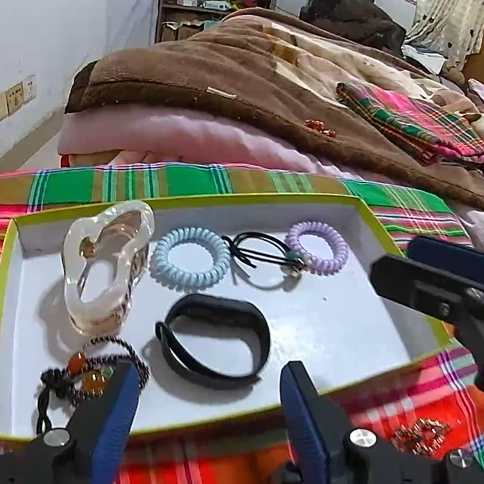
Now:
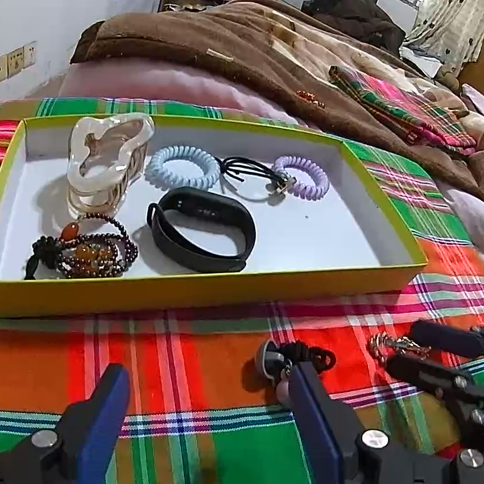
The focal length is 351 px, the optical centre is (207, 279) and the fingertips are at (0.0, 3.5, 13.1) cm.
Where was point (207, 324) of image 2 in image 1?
[225, 446]
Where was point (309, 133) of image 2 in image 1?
[323, 194]
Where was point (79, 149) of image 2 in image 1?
[75, 262]
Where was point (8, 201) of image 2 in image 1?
[9, 313]
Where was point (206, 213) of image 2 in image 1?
[217, 319]
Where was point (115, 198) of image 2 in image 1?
[120, 313]
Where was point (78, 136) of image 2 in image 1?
[71, 246]
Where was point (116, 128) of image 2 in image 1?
[113, 223]
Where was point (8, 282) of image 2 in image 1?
[23, 433]
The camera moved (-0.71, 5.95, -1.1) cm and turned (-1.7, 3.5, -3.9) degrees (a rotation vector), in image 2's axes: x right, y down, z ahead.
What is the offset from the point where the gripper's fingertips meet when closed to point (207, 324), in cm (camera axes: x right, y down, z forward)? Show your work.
Same point in image 1: (225, 446)
Lens distortion: too large to triangulate
Depth ≈ 18.5 cm
Right of the camera = (x − centre x) × depth ÷ focal length = (207 − 207) × 18.5 ÷ 351 = 0.0 cm
Down from the camera = (y − centre y) × depth ÷ focal length = (324 − 279) × 18.5 ÷ 351 = 2.4 cm
Offset = (right, down, depth) − fingertips = (0.0, 2.4, 18.5) − (0.0, 3.5, 13.1) = (0.0, -1.1, 5.4) cm
Would the fingertips close on that exact spot? no
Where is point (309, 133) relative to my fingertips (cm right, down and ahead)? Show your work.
Same point in image 1: (323, 194)
Lens distortion: too large to triangulate
Depth ≈ 28.3 cm
Right of the camera ≈ 9.1 cm
Down from the camera ≈ -13.0 cm
Offset = (right, down, depth) − fingertips = (9.1, -13.0, 28.3) − (0.0, 3.5, 13.1) = (9.1, -16.5, 15.2) cm
Would the fingertips close on that exact spot? no
